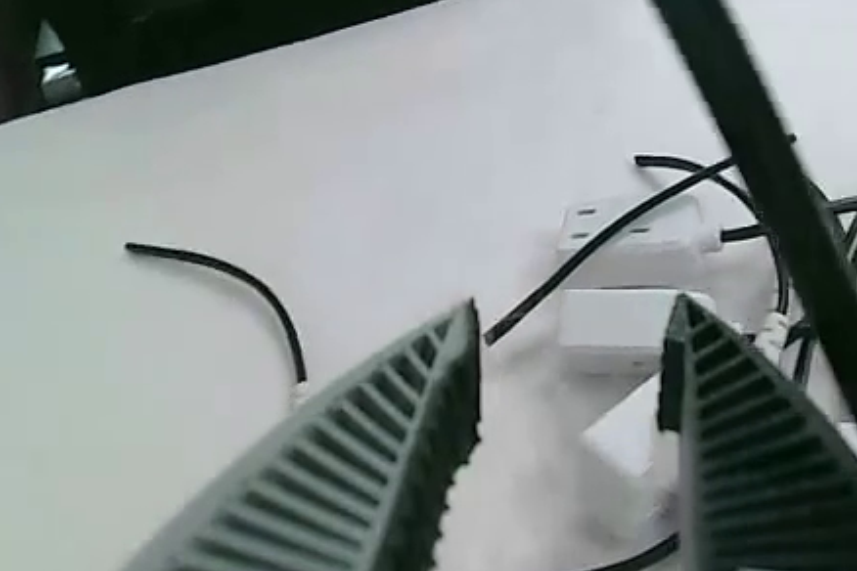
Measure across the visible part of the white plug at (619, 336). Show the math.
Physical span: about 2.5 cm
Endpoints: (619, 290), (619, 372)
Span in pixels = 372 - 290 = 82 px
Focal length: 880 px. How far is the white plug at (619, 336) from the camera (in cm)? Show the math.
Depth = focal length * physical span / span in pixels = 880 * 2.5 / 82 = 26.8 cm
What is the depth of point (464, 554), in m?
0.24
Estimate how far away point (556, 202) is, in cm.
34.5
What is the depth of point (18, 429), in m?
0.32
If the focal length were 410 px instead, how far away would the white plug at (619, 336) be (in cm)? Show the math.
Depth = focal length * physical span / span in pixels = 410 * 2.5 / 82 = 12.5 cm
